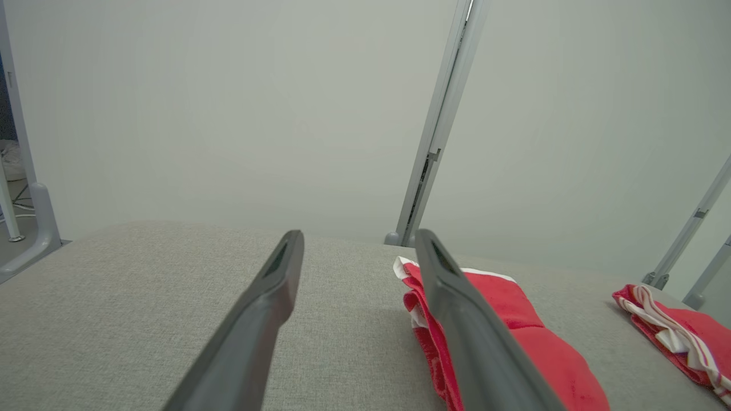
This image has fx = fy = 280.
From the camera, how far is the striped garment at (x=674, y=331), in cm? 33.5 cm
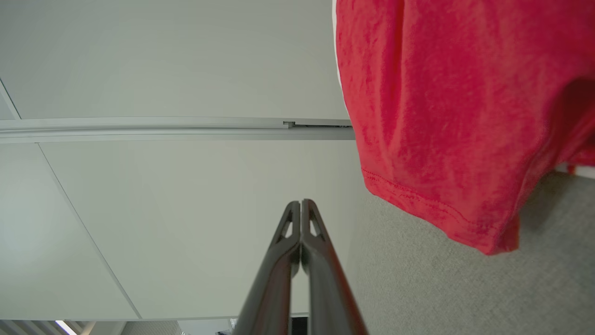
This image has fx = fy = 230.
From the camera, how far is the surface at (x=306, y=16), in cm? 55.3 cm
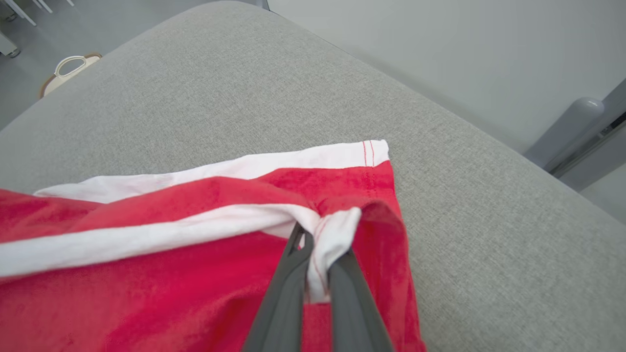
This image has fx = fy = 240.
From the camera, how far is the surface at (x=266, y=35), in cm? 32.2 cm
